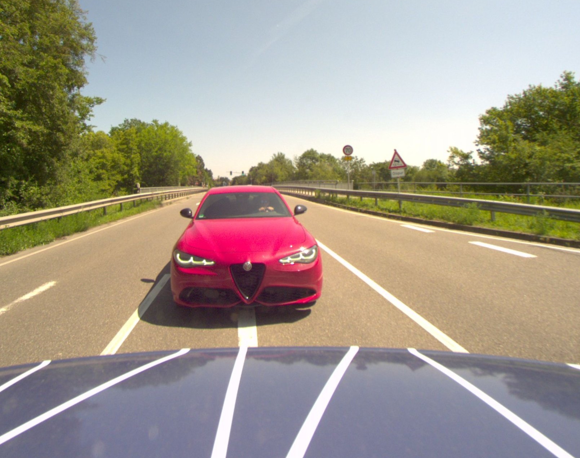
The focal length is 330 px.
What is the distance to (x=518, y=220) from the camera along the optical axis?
34.9ft

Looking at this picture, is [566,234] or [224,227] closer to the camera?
[224,227]

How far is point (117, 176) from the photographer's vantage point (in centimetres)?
5059

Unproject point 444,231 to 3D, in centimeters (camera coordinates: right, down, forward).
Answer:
(448, -2, 1073)

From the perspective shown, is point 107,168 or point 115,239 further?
point 107,168

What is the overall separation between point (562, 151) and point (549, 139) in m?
3.79

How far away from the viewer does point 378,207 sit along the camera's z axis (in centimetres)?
1600

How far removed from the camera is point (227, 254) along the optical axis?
3.70m

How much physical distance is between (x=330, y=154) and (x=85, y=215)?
66991 mm

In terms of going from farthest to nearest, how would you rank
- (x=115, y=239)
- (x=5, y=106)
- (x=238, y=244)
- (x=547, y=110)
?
(x=547, y=110), (x=5, y=106), (x=115, y=239), (x=238, y=244)

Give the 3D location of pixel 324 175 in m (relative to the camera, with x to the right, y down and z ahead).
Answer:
(6.31, -11.10, 67.45)

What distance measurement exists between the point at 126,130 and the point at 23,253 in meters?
69.6

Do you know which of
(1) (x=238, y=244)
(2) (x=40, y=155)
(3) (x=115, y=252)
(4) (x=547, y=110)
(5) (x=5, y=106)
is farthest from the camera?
(4) (x=547, y=110)

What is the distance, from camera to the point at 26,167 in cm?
1222

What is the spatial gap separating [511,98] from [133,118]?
2714 inches

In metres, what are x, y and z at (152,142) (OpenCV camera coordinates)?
(-25.86, -16.00, 56.30)

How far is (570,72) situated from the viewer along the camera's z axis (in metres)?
28.0

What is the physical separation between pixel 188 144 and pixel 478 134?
5775cm

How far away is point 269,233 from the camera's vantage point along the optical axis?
4450 millimetres

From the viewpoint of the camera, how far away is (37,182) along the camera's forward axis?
44.0ft

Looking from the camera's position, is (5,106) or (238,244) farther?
(5,106)

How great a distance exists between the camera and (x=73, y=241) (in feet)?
30.1

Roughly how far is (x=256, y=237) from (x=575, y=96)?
33315 mm
